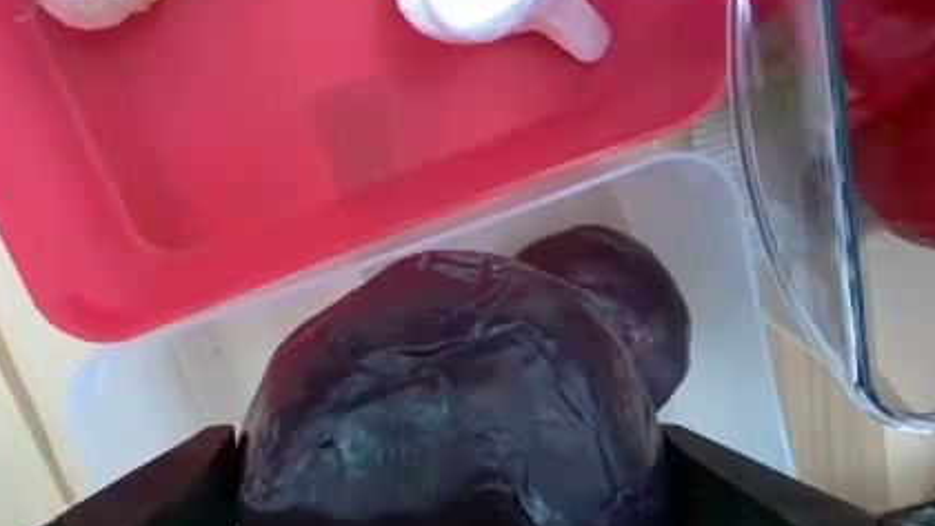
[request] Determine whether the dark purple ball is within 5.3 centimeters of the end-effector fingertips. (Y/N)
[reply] Y
